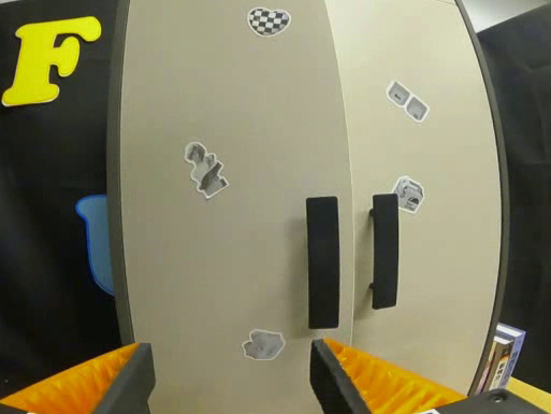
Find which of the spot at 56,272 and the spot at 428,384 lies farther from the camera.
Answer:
The spot at 56,272.
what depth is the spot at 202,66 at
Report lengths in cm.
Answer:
38 cm.
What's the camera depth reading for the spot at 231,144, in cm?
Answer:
38 cm.
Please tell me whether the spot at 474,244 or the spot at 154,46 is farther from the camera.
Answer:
The spot at 474,244.
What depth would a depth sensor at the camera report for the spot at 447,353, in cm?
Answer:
45 cm.
